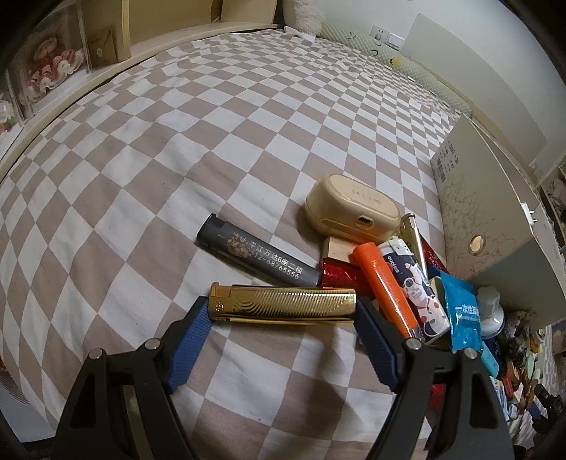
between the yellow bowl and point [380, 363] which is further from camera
Not in the image
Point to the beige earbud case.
[350, 205]
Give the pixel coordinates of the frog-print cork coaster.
Not in the image
